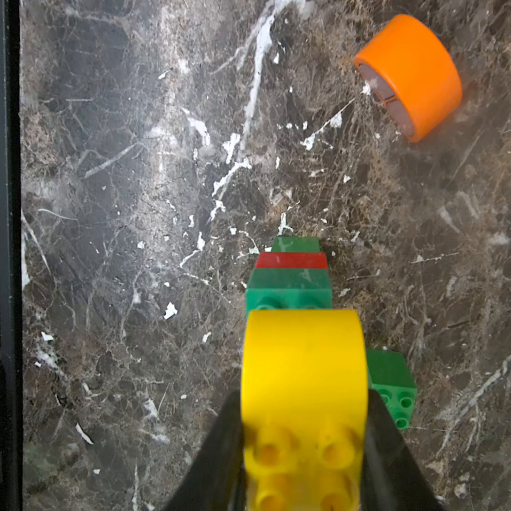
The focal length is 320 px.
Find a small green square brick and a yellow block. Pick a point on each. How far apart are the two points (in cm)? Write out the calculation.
Small green square brick: pixel (390, 379), depth ≈ 22.1 cm
Yellow block: pixel (303, 357), depth ≈ 8.3 cm
Gap in the image plane ≈ 9.1 cm
Depth gap = 22.1 - 8.3 = 13.8 cm
Distance = √(gap in the image plane² + depth gap²) = √(9.1² + 13.8²) = 16.5 cm
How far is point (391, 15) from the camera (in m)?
0.194
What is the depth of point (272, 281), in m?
0.121
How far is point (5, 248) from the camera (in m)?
0.231
